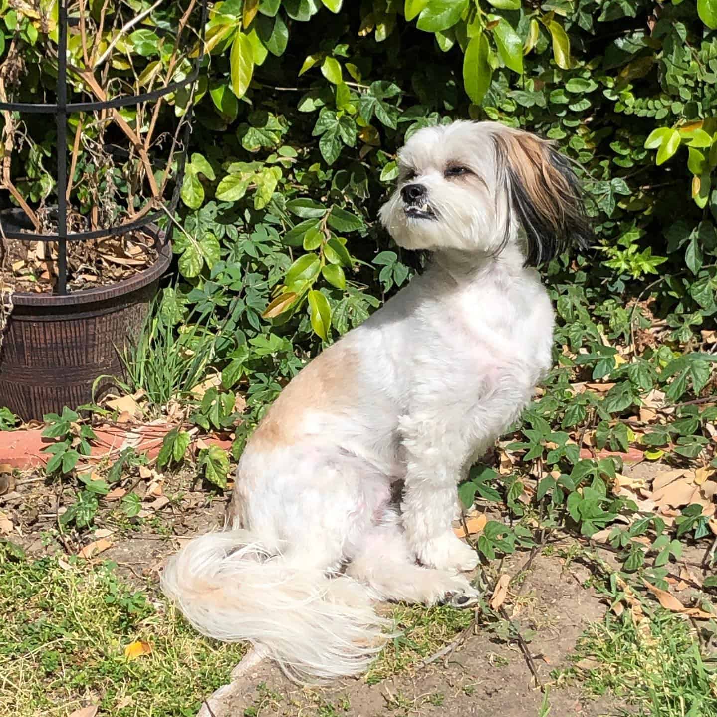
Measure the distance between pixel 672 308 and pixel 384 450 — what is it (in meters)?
1.98

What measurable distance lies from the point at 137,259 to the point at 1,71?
3.01ft

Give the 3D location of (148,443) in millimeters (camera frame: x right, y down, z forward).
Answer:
(-839, 339, 3805)

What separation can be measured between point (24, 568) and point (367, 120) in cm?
216

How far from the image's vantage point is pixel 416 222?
2.75 m

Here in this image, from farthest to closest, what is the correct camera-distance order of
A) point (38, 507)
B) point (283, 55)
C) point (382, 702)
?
point (283, 55) > point (38, 507) > point (382, 702)

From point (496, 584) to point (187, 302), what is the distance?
1916 mm

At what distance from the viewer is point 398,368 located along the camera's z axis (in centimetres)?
307

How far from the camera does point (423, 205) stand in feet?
9.02

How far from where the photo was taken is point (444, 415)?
296cm

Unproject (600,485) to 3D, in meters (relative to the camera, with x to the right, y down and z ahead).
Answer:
(0.84, 0.44, 3.31)

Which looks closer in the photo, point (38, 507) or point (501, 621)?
point (501, 621)

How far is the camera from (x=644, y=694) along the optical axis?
260 centimetres

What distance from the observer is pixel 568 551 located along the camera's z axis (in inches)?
126

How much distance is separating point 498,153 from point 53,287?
2.03 meters

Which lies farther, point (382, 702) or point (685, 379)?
point (685, 379)

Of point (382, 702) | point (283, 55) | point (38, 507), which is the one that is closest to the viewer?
point (382, 702)

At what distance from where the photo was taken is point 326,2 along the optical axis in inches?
136

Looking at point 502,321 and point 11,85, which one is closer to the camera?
point 502,321

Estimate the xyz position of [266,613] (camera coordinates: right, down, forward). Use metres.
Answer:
(-0.27, 0.74, 2.79)

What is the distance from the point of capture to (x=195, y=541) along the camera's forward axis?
9.69 feet

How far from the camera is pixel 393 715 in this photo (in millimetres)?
2615

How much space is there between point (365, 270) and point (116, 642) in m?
2.24
